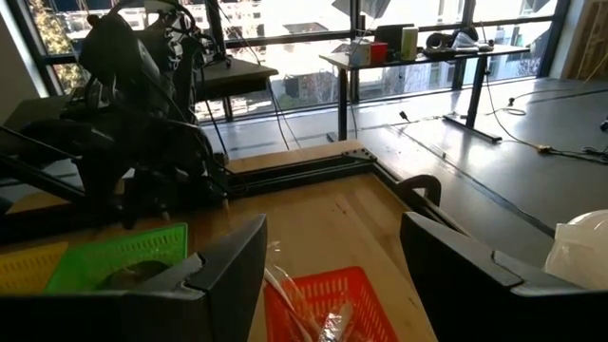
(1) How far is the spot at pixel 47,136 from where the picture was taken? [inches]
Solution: Approximately 28.7 in.
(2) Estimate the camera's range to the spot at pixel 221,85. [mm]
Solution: Close to 973 mm.
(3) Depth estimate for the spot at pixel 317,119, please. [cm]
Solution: It's roughly 344.1 cm from the lens.
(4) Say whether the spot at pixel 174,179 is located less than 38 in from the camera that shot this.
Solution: yes
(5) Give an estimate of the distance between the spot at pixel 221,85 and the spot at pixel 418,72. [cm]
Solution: My estimate is 332.9 cm.
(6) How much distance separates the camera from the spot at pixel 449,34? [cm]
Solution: 261.8 cm.
